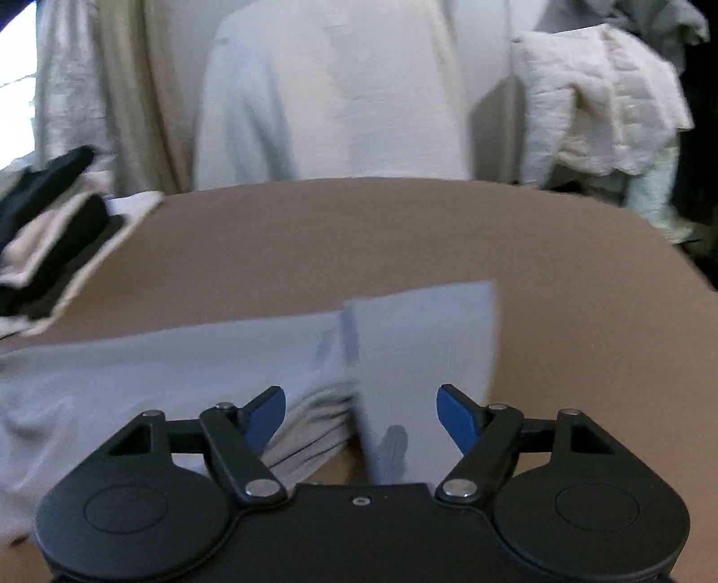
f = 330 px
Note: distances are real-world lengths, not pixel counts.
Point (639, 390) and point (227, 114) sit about 108.6 cm from each other.
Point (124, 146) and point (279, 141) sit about 67.5 cm from each other.
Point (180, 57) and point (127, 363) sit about 134.3 cm from each other.
